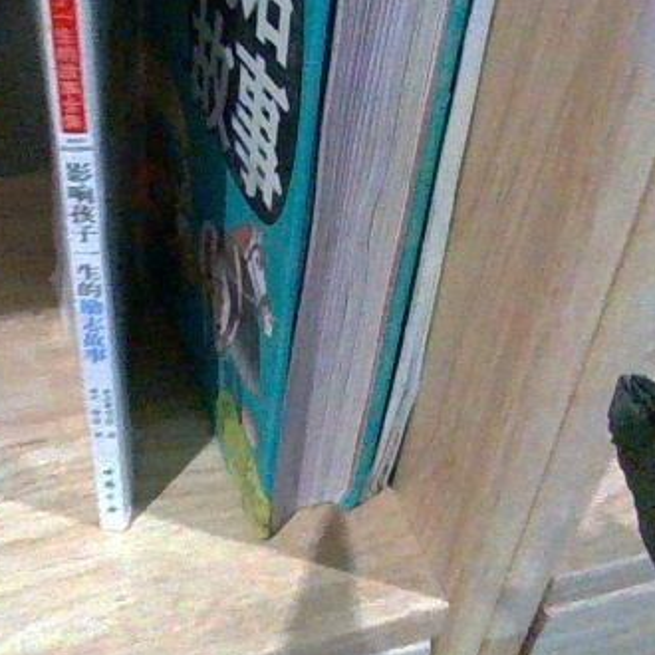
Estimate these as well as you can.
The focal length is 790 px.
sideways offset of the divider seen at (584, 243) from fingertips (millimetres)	right 68
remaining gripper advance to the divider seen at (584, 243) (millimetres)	66
